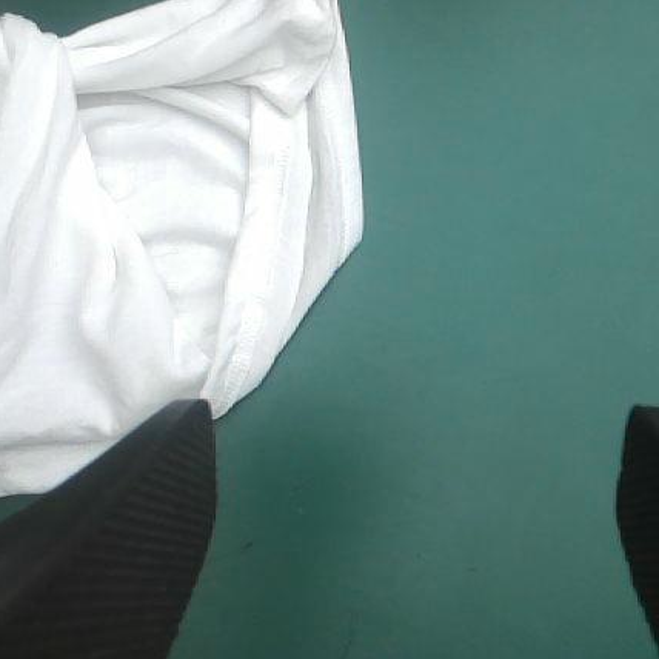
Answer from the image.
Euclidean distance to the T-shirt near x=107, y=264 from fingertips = 26.7 centimeters
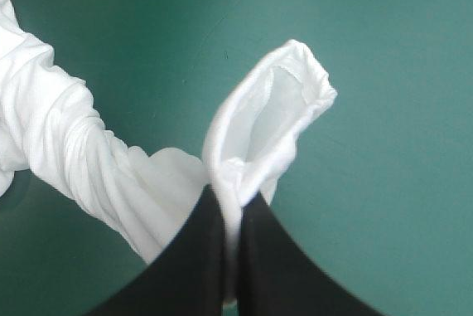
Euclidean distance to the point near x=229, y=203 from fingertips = 2.0 centimeters
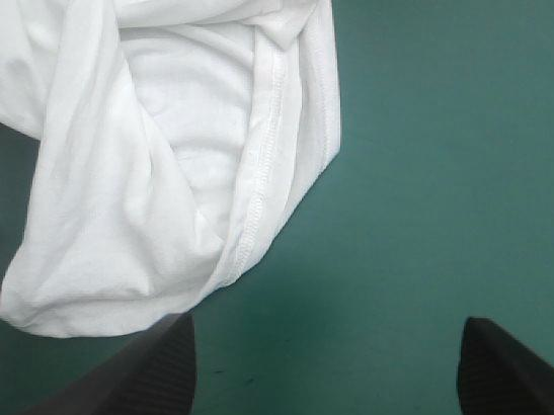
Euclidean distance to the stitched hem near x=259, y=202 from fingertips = 18.8 centimeters
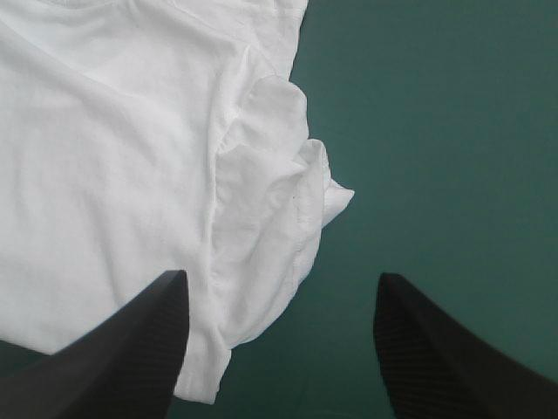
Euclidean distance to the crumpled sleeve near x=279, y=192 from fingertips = 19.6 centimeters
